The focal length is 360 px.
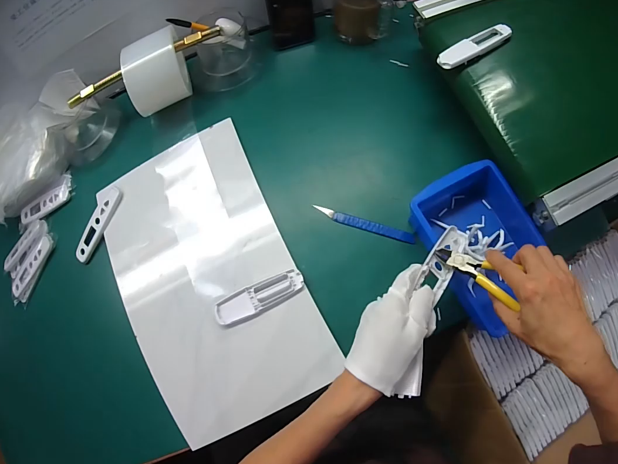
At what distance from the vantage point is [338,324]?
43.8 centimetres

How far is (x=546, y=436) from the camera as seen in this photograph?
1.350ft

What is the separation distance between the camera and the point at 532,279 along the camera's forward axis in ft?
0.932

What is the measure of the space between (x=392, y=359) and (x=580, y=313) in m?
0.187

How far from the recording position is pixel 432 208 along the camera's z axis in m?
0.444

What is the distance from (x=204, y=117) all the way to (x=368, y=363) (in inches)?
17.13

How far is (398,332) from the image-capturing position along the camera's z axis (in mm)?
304

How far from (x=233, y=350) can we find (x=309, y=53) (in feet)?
1.597

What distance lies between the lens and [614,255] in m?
0.482

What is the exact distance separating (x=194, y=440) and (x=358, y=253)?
0.335m

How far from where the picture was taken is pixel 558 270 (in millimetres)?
285

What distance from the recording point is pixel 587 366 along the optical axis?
0.240 metres

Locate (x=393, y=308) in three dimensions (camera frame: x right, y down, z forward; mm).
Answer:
(75, 69, 314)

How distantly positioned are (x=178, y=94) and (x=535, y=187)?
507 millimetres

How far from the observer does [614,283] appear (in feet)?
1.544

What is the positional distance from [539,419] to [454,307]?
0.250 metres

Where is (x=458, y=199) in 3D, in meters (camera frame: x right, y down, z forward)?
(0.206, -0.047, 0.472)

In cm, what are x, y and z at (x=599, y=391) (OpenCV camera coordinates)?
(26.7, 15.6, 23.6)
